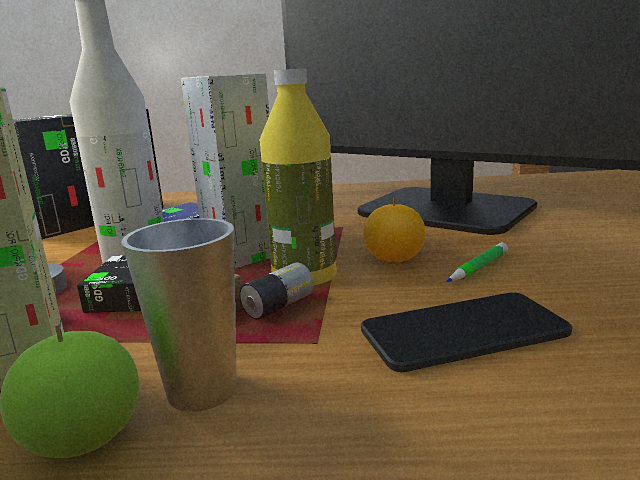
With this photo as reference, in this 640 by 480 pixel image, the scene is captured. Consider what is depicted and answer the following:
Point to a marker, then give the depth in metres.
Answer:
[478,262], 0.510 metres

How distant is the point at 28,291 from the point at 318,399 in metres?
0.205

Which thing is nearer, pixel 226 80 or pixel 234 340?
pixel 234 340

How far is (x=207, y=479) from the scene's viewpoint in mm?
267

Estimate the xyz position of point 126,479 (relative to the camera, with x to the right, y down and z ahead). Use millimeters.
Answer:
(-103, 128, 270)

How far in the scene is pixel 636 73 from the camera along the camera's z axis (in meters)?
0.548

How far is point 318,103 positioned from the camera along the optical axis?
81.7 centimetres

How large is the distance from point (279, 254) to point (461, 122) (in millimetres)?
342

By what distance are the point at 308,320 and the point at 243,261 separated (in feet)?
0.515

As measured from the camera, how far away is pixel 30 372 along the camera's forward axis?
26.4 centimetres

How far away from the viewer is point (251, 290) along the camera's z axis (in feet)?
1.409

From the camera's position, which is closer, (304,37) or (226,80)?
(226,80)

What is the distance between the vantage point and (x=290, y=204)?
1.557 ft

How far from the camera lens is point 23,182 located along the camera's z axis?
34.8cm

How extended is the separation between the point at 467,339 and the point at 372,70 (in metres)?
0.491

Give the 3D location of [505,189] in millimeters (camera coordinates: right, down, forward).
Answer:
(309, -84, 840)

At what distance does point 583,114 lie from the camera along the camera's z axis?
1.937ft

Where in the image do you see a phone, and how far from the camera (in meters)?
(461,331), 0.384 meters

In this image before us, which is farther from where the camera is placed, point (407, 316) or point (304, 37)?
point (304, 37)
